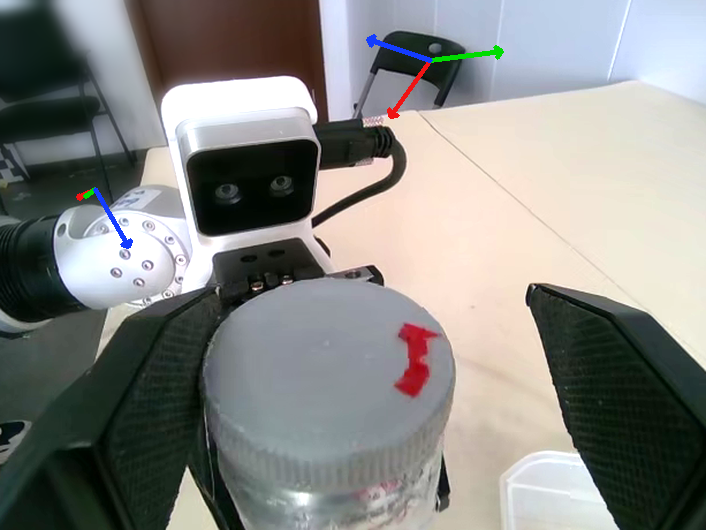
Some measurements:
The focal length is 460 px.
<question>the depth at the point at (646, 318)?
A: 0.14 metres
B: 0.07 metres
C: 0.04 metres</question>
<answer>B</answer>
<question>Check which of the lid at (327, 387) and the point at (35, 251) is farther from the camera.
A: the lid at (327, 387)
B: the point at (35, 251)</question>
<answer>B</answer>
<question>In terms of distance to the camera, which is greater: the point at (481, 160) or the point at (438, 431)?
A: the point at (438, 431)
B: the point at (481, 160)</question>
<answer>B</answer>
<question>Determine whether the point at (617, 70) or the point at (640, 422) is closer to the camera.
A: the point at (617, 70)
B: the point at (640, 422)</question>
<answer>B</answer>
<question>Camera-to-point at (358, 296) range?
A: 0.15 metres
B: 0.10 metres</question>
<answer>B</answer>
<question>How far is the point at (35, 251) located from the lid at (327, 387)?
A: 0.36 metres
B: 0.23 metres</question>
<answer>B</answer>
